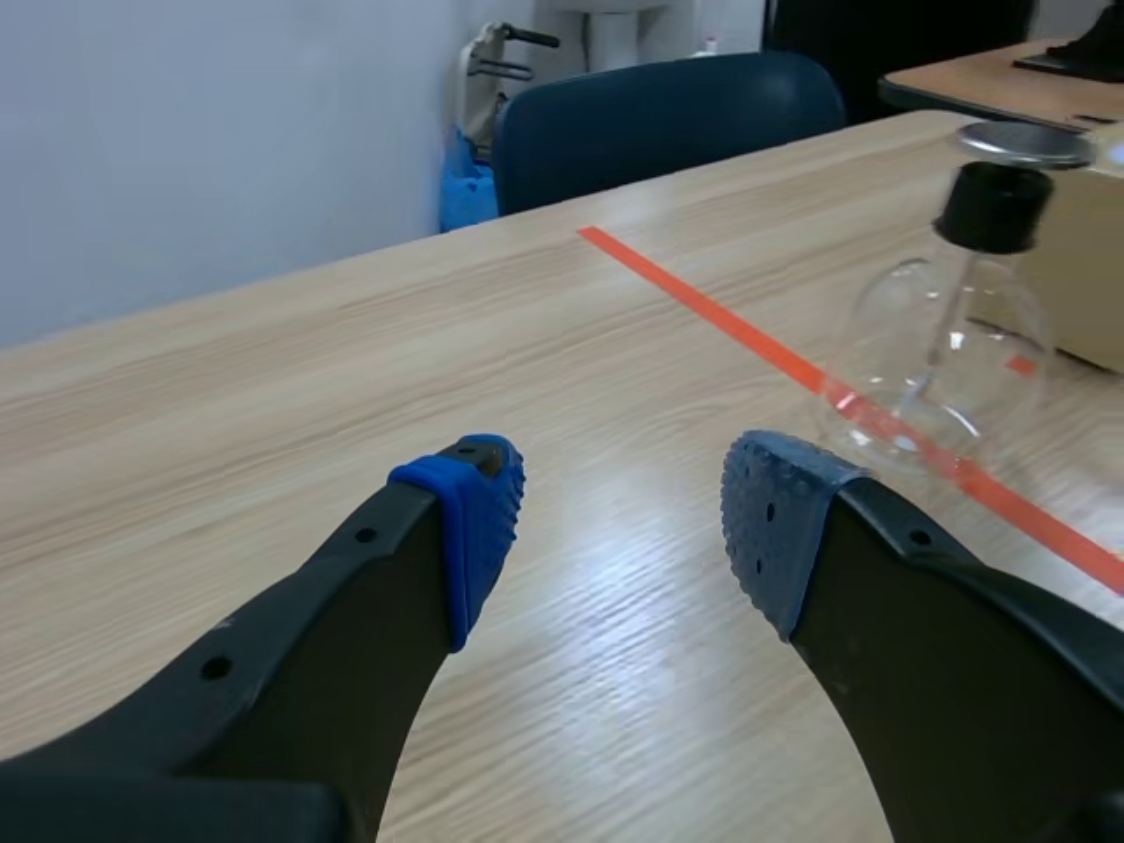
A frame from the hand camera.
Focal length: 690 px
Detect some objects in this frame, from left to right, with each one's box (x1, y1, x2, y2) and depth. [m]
1. dark blue chair: [492, 53, 847, 214], 0.671 m
2. red tape strip: [578, 227, 1124, 594], 0.337 m
3. clear glass bottle: [815, 162, 1052, 479], 0.299 m
4. cardboard box: [1020, 125, 1124, 372], 0.394 m

